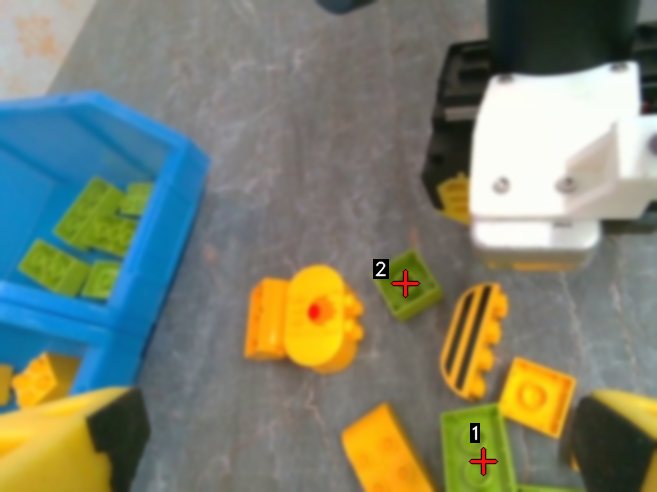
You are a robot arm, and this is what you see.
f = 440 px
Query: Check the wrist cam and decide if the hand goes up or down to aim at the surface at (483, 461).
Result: down
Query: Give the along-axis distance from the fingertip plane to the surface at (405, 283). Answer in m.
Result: 0.173
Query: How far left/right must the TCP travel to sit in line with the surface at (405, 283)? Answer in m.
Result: right 0.028
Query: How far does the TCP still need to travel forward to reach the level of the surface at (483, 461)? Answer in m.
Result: 0.077
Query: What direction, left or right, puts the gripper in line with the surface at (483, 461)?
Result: right
